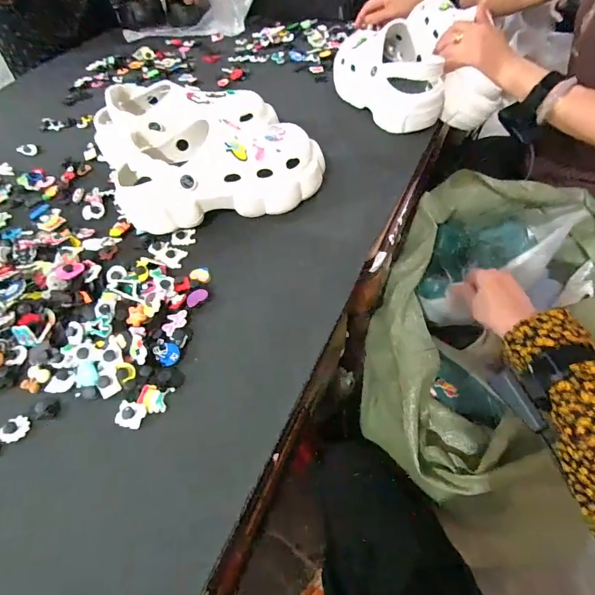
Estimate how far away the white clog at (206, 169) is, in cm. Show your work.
Endpoints: (114, 193), (324, 156)
Actual size ≈ 28.0 cm
Size in pixels = √((324 - 114)² + (193 - 156)²) = 213 px
Focal length ≈ 370 px
Distance from the camera = focal length · actual size / size in pixels = 370 · 28.0 / 213 = 48.6 cm
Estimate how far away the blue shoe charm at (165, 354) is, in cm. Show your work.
Endpoints: (153, 354), (181, 354)
Actual size ≈ 2.7 cm
Size in pixels = 181 - 153 = 28 px
Distance from the camera = focal length · actual size / size in pixels = 370 · 2.7 / 28 = 35.7 cm
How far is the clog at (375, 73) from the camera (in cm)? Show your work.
Endpoints: (397, 19), (397, 134)
Actual size ≈ 19.5 cm
Size in pixels = 134 - 19 = 115 px
Distance from the camera = focal length · actual size / size in pixels = 370 · 19.5 / 115 = 62.7 cm
